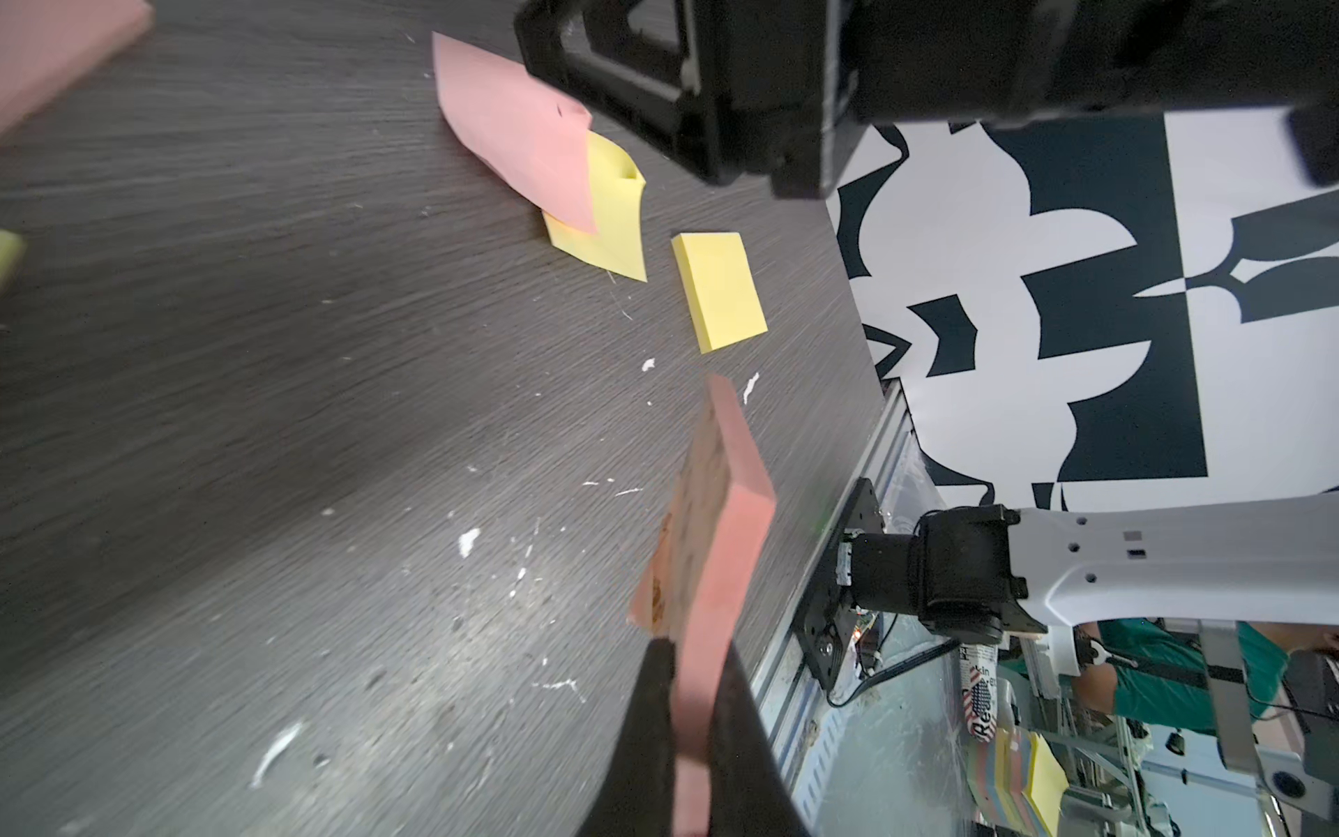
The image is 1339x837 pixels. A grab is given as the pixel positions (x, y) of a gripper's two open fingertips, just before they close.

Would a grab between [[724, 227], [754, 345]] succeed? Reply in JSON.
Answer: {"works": true}

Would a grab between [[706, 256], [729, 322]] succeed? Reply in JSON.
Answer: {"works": false, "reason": "too_narrow"}

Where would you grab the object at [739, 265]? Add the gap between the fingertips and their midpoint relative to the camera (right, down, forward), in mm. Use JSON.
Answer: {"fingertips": [[695, 226], [739, 349]], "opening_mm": 90, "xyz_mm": [27, -79, 348]}

